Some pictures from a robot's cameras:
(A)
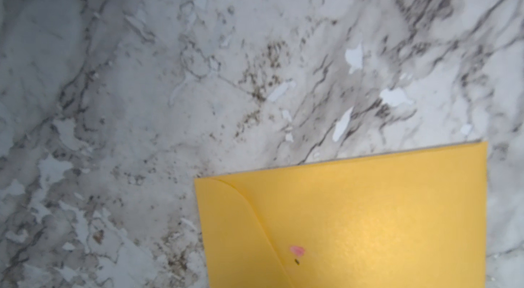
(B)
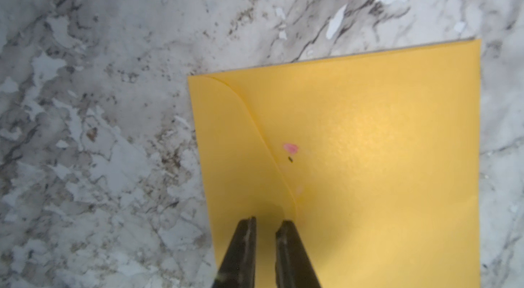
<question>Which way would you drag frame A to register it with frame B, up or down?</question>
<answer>up</answer>
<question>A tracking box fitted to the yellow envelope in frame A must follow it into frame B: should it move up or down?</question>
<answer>up</answer>
